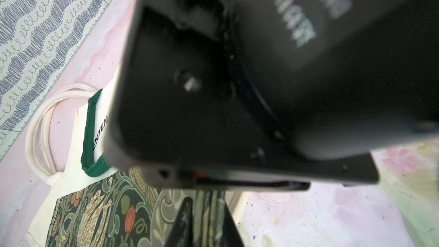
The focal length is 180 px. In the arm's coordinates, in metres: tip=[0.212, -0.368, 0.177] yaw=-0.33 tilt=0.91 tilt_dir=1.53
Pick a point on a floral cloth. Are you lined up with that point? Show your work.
Floral cloth: at (96, 226)
Where the gripper would land if it went straight down: (247, 192)
Offset right in the image: about -0.181 m
Offset up in the image: about -0.036 m
Image right, in the arm's axes = (cos(yaw), sin(yaw)) = (cos(-0.33), sin(-0.33)) = (0.946, -0.324)
Image up, in the arm's axes = (-sin(yaw), cos(yaw)) = (0.324, 0.946)
Move = offset right * image right + offset up * image up = -0.181 * (0.946, -0.324) + (-0.036) * (0.324, 0.946) = (-0.183, 0.025) m
Target = tip + move = (0.212, -0.368) + (-0.183, 0.025) = (0.029, -0.343) m
Distance to move = sqrt((-0.183)^2 + 0.025^2) = 0.185 m
Lined up (within 0.02 m)? 0.185 >= 0.02, so no
